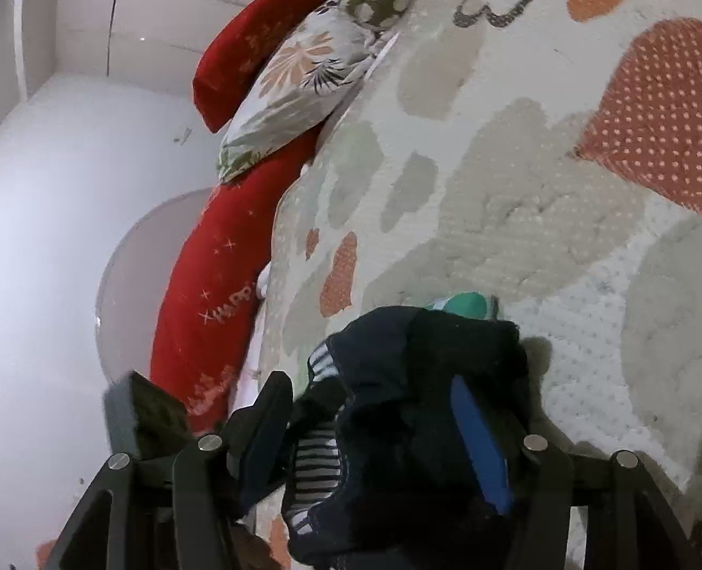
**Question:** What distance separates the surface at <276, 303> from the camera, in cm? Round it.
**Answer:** 52

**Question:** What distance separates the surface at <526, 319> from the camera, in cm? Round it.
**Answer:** 12

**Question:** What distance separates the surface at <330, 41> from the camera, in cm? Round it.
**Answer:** 51

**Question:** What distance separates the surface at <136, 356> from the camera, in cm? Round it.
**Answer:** 132

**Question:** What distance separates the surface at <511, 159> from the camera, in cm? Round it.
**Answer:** 14

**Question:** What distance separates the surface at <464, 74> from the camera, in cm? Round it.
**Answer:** 20

